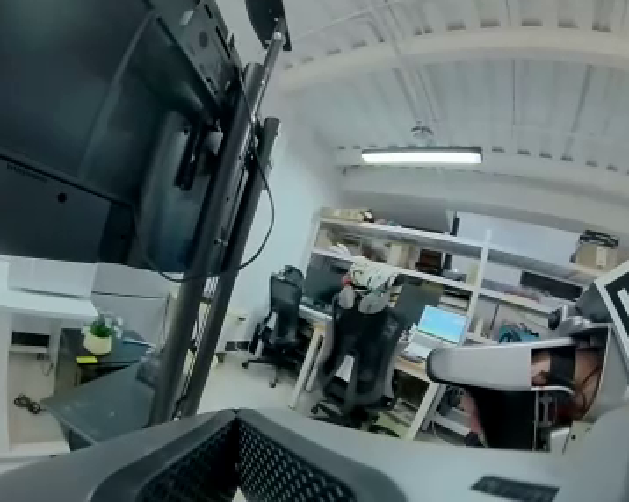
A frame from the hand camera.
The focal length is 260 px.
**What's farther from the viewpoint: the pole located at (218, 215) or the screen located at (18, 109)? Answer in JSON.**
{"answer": "pole"}

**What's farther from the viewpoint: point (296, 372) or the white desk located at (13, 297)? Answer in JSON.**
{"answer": "point (296, 372)"}

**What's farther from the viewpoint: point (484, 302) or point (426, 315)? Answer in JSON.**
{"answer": "point (484, 302)"}

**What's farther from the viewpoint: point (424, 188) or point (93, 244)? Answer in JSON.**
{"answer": "point (424, 188)"}

